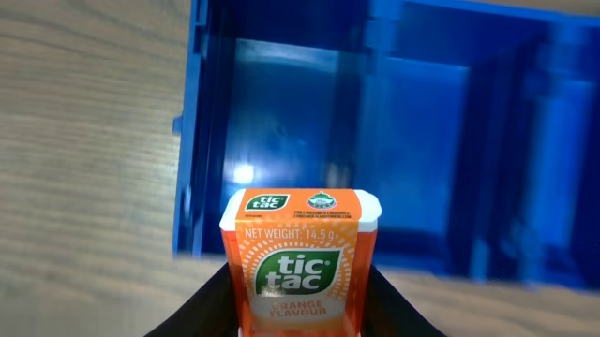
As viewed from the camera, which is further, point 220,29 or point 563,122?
point 563,122

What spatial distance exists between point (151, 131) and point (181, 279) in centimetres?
12.0

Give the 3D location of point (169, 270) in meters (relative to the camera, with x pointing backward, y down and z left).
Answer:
(-0.242, 0.081, 0.099)

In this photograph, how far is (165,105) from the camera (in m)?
0.236

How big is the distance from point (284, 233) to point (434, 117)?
212 mm

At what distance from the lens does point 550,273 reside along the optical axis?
8.75 inches

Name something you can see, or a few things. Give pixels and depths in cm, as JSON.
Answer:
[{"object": "orange candy box", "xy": [302, 257], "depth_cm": 7.1}, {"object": "blue tray", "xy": [188, 140], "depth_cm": 15.5}]

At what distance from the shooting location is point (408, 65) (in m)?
0.234

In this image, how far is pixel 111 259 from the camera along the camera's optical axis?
24.1 cm

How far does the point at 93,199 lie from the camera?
23.8 centimetres

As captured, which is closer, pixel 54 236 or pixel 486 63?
pixel 486 63

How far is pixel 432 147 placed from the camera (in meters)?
0.240

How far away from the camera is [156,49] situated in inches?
9.18

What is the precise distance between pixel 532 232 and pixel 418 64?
14.0cm

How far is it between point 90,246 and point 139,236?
1.57 inches

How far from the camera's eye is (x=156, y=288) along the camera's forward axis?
0.797 feet

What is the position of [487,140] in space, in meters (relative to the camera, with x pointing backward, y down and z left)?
(-0.205, -0.019, -0.132)
